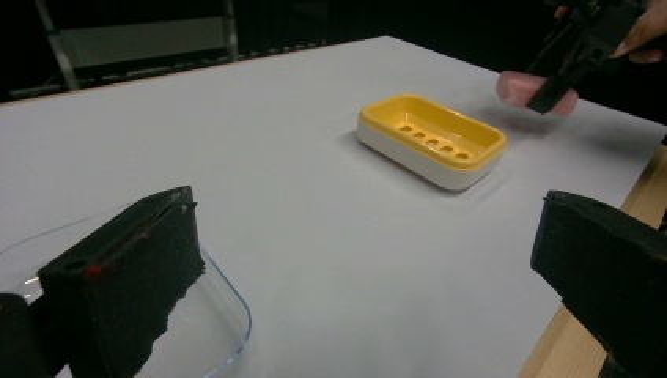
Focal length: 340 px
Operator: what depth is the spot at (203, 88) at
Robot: 436 millimeters.
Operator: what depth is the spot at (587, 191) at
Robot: 324 millimeters.
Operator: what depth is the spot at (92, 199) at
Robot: 260 millimeters.
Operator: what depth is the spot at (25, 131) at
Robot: 327 millimeters.
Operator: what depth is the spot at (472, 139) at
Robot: 344 millimeters.
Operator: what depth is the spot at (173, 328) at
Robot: 185 millimeters.
